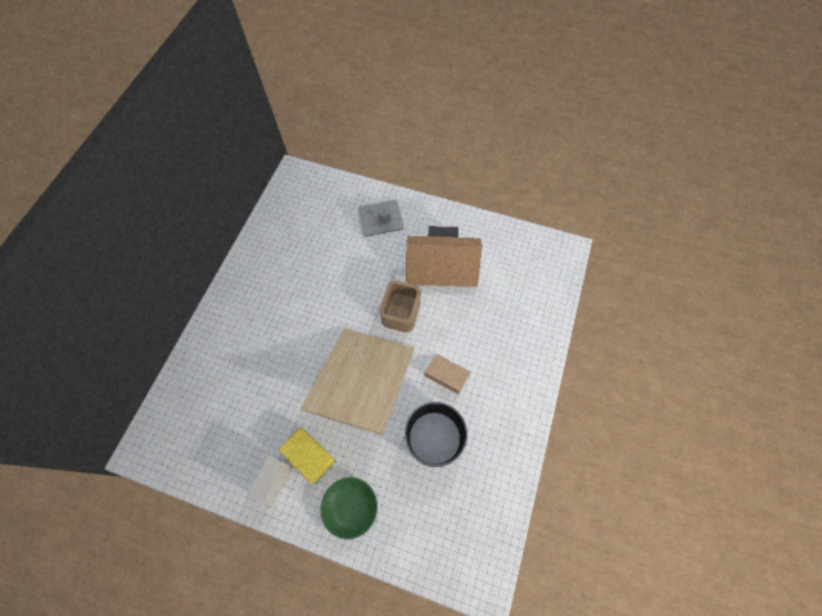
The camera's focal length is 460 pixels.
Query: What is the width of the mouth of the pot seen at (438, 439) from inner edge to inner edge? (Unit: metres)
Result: 0.11 meters
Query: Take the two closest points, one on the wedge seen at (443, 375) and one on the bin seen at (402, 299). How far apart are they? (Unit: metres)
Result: 0.07 meters
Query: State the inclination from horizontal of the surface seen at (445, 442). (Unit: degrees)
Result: 0 degrees
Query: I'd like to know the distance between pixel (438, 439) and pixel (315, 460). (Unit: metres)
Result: 0.23 meters
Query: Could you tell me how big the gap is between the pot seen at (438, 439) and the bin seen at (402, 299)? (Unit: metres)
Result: 0.17 meters
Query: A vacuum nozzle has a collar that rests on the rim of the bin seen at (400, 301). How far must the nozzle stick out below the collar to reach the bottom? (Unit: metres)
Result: 0.05 meters
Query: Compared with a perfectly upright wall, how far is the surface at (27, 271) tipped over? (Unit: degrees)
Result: 0 degrees
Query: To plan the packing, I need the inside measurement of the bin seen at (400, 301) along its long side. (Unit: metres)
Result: 0.07 meters
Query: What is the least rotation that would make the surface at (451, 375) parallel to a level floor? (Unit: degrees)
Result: 30 degrees
